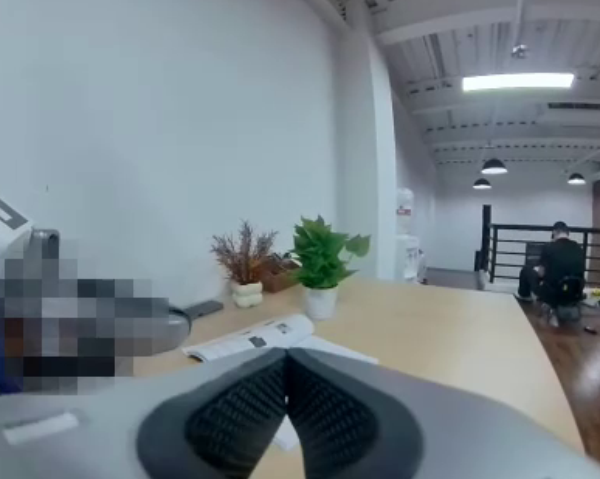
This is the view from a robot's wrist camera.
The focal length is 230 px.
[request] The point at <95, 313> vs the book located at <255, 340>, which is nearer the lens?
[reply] Of the point at <95, 313> and the book located at <255, 340>, the camera is closer to the point at <95, 313>.
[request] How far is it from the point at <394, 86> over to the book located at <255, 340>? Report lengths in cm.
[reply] As the crow flies, the point at <394, 86> to the book located at <255, 340> is 342.4 centimetres.
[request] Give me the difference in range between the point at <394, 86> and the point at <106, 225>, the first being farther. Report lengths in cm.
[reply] The depth of the point at <394, 86> exceeds that of the point at <106, 225> by 211.7 centimetres.
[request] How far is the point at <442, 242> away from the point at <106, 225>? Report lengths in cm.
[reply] The distance from the point at <442, 242> to the point at <106, 225> is 555.0 centimetres.
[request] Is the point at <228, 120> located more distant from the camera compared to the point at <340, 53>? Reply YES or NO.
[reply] NO
